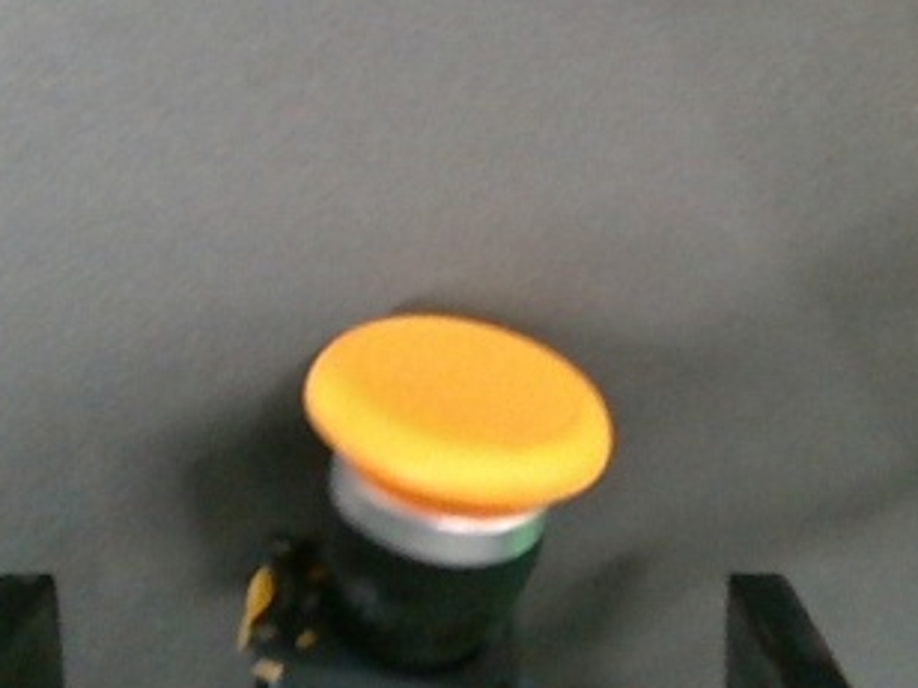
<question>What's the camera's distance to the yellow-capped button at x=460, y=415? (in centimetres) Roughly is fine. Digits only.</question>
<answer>15</answer>
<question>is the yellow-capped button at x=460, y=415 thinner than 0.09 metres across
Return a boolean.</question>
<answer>true</answer>
